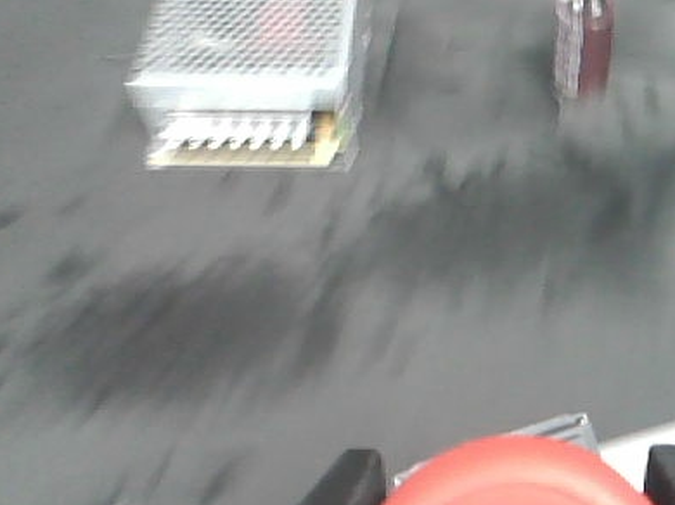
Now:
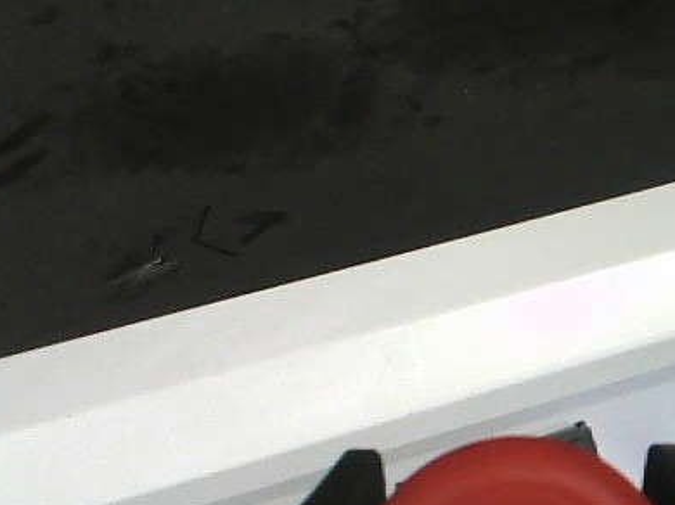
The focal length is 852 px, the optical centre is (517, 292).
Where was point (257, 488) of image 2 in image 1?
out of view
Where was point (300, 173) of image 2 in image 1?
[254, 428]
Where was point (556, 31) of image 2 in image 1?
[530, 261]
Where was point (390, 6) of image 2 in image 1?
[360, 223]
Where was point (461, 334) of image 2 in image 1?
out of view
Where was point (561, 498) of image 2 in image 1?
moved
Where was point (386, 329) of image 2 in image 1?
out of view
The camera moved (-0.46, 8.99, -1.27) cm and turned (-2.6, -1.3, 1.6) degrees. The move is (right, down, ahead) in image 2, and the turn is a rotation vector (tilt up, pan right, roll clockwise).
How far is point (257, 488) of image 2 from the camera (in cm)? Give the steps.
Match in image 1: out of view, so can't triangulate
Depth ≈ 27.3 cm
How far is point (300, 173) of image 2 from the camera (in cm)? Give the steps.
Match in image 1: (254, 428)
Lens distortion: small
With the camera's turn undone = (254, 428) rotated by (2.6, 1.3, -1.6) degrees = (280, 395)
Parallax in y = 395 - 173 = 222 px
Pixels from centre = 395 - 292 = 103 px
Depth = (focal length · move down - pixels from centre · move ahead) / parallax = (852 · 8.99 - 103 · (-1.27)) / 222 = (7659.48 - (-130.81)) / 222 = 7790.29 / 222 = 35.1 cm
